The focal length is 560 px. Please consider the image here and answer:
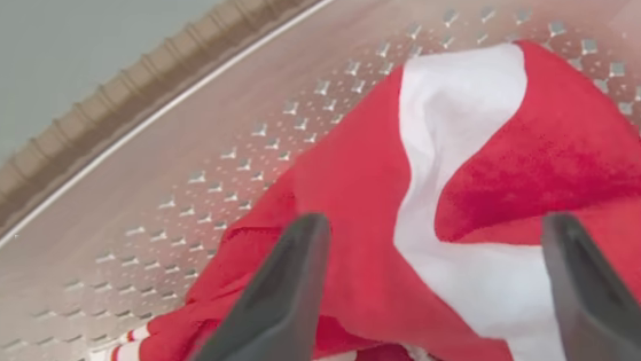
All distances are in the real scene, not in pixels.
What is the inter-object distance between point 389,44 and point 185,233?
103 mm

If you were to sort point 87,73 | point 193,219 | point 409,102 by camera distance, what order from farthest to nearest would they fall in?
1. point 87,73
2. point 193,219
3. point 409,102

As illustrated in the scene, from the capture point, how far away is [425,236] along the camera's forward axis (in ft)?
0.472

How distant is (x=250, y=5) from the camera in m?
0.152

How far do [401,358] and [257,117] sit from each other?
0.322 ft

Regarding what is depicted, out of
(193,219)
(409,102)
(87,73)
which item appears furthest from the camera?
(87,73)

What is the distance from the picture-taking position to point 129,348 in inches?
9.56

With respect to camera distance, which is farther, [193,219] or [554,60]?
[193,219]

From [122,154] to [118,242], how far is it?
44 mm

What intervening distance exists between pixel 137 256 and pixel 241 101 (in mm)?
73

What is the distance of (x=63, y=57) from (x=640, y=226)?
298 mm

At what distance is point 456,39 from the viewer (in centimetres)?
19.3

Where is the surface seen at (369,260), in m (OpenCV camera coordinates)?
(0.013, 0.021, 0.147)

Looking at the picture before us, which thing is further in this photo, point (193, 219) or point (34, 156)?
point (193, 219)

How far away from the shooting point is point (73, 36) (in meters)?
0.329

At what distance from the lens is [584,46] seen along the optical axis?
176mm

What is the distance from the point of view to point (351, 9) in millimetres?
168

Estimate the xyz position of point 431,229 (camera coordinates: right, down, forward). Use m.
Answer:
(0.029, 0.013, 0.145)

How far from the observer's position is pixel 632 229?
13.9cm

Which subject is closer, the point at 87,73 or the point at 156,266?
the point at 156,266

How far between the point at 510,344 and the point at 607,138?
0.228 ft

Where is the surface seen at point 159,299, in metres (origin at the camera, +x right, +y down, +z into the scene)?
(-0.064, 0.050, 0.251)

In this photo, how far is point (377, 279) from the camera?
0.146 meters
